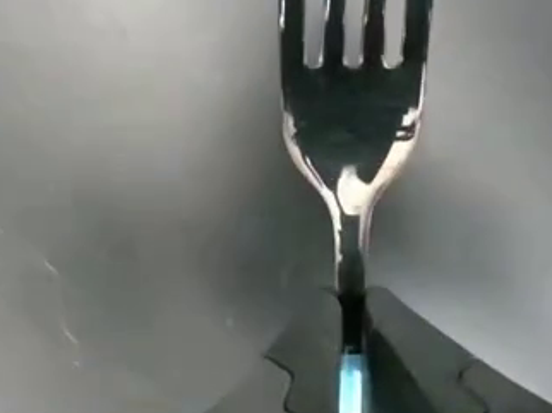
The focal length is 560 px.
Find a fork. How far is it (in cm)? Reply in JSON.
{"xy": [350, 101], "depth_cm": 10.5}
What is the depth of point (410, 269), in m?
0.14
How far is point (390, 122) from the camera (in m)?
0.10
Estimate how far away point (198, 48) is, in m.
0.13
